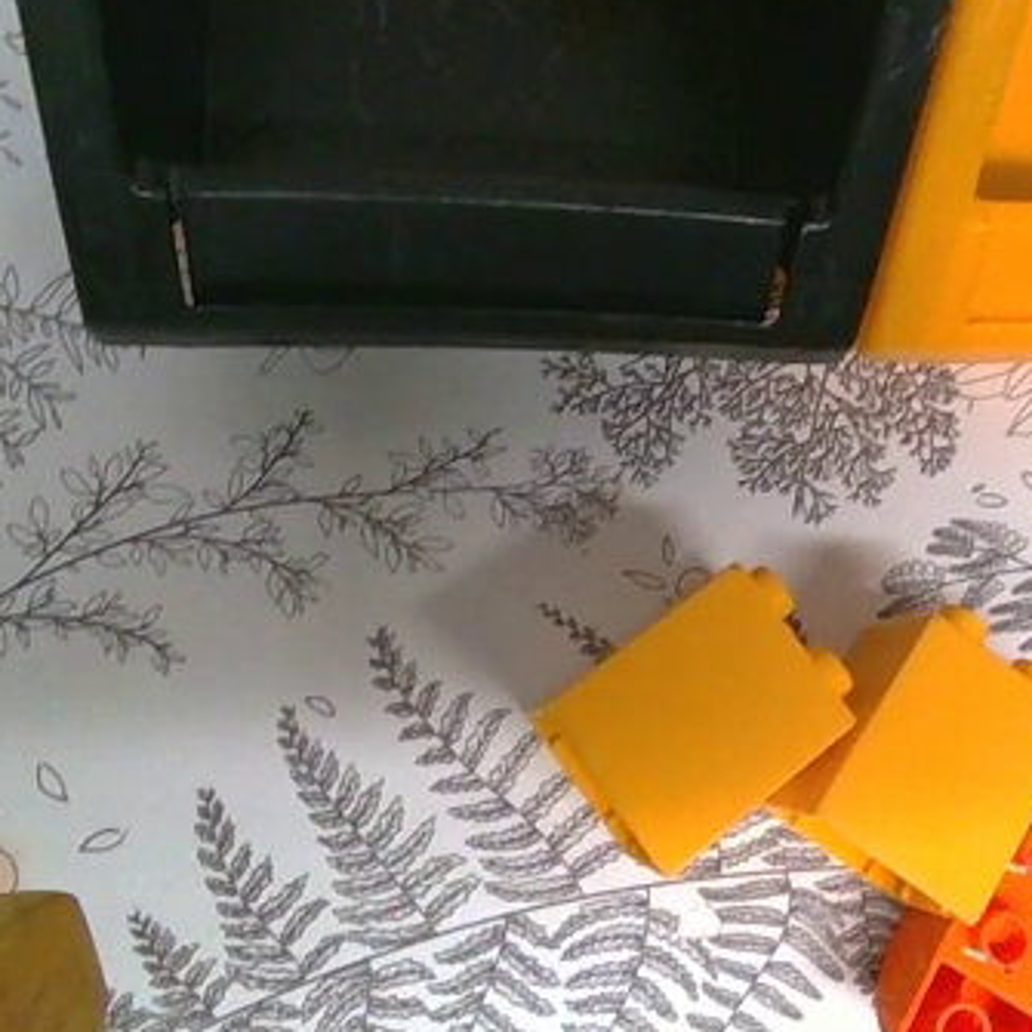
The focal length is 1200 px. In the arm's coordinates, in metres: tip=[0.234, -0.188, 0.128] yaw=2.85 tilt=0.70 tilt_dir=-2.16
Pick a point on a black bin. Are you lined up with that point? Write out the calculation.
Black bin: at (457, 251)
Spot straight below the gripper: (522, 845)
Error right in the picture ≈ -0.016 m
Error up in the picture ≈ 0.088 m
Picture right, in the arm's axes = (cos(yaw), sin(yaw)) = (cos(2.85), sin(2.85)) = (-0.958, 0.287)
Picture up, in the arm's axes = (-sin(yaw), cos(yaw)) = (-0.287, -0.958)
Move = error right × picture right + error up × picture up = -0.016 × (-0.958, 0.287) + 0.088 × (-0.287, -0.958) = (-0.010, -0.089) m
New position = tip + move = (0.234, -0.188) + (-0.010, -0.089) = (0.224, -0.277) m
Length of the move = √((-0.010)² + (-0.089)²) = 0.090 m
Lined up (within 0.02 m)? 0.090 ≥ 0.02, so no
